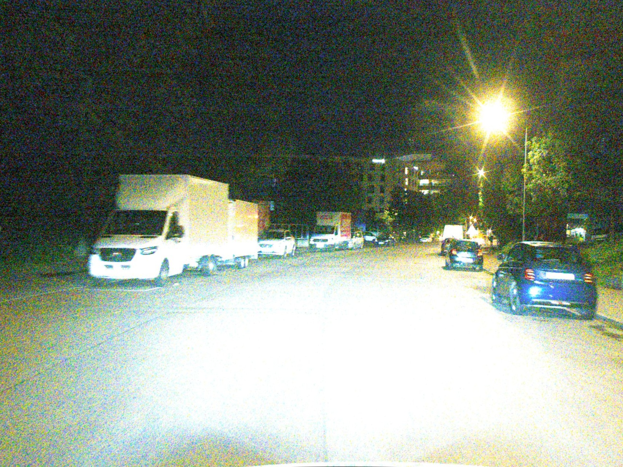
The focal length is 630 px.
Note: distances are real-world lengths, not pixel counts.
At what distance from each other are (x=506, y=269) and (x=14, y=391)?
9.79 meters

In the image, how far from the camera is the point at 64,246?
2413cm

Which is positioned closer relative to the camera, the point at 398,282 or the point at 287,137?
the point at 398,282

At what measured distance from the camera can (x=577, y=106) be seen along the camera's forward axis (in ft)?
85.1

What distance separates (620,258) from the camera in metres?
24.2

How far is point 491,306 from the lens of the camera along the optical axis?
48.0 ft

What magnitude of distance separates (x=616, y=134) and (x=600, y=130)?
0.89 m

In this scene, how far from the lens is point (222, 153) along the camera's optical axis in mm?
33801

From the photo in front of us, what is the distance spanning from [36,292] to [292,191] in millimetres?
45043

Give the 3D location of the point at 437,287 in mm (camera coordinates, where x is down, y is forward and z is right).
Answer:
(1606, 19339, 3910)

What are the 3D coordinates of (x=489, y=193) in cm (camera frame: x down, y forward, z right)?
(-360, 5870, 1679)

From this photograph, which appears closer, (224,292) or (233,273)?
(224,292)

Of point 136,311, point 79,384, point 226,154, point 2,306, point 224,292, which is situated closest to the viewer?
point 79,384

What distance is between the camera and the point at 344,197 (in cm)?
5969

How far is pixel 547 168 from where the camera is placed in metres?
34.7

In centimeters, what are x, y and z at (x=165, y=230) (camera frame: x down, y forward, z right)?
(-9, 1792, -411)

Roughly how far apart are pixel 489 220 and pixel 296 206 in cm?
1837

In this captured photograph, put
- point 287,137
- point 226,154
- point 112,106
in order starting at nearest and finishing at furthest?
point 112,106 < point 226,154 < point 287,137

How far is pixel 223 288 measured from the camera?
17623mm

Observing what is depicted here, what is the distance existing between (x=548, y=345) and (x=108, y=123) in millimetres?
17894

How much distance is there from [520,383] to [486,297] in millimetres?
10229

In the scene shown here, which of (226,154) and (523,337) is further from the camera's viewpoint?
(226,154)

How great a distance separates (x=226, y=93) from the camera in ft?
104
